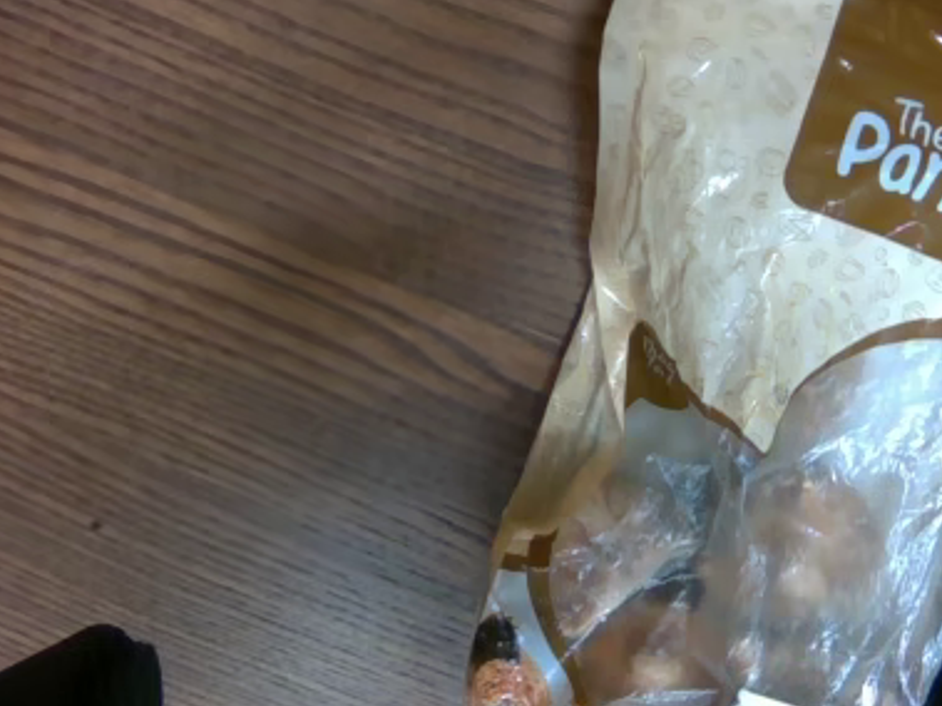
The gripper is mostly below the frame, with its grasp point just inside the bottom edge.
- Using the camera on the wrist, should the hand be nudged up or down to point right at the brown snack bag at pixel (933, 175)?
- That's a move up.
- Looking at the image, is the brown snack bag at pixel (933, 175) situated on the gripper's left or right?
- Easy: right.
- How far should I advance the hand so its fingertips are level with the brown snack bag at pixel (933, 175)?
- Estimated 0.090 m.
